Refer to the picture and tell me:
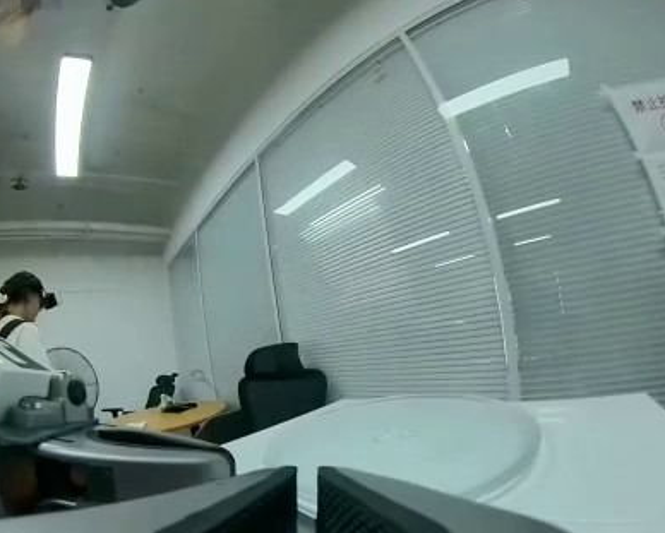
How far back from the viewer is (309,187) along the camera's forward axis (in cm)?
129.7

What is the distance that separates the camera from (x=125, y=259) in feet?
8.34

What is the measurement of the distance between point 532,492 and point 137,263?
3496mm

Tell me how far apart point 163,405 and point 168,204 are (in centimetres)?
235.2

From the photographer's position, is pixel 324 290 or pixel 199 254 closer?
pixel 324 290

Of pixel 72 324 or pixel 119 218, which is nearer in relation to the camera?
pixel 72 324

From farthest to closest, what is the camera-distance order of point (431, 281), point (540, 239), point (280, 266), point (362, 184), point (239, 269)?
point (239, 269) > point (280, 266) > point (362, 184) > point (431, 281) > point (540, 239)

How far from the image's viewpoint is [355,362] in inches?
39.76

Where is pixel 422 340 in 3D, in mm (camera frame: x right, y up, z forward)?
(316, -244, 848)

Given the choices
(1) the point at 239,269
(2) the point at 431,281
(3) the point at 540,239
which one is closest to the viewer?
(3) the point at 540,239

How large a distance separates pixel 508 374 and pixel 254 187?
1620 mm

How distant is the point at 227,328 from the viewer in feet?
5.69

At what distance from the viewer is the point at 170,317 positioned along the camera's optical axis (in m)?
2.66

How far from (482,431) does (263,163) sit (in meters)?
1.71

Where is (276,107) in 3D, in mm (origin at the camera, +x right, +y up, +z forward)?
(-323, 1004, 1545)

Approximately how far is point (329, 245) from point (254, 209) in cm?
69.2

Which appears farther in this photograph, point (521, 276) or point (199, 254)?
point (199, 254)

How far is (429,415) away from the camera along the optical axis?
27.7cm

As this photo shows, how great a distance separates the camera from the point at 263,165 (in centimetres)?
159.6

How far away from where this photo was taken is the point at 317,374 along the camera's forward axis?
3.468 feet

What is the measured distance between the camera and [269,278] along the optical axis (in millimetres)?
1435

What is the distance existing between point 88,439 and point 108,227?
9.840 feet

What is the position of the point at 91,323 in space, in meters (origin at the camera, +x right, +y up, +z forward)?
(-2.587, -0.452, 2.081)
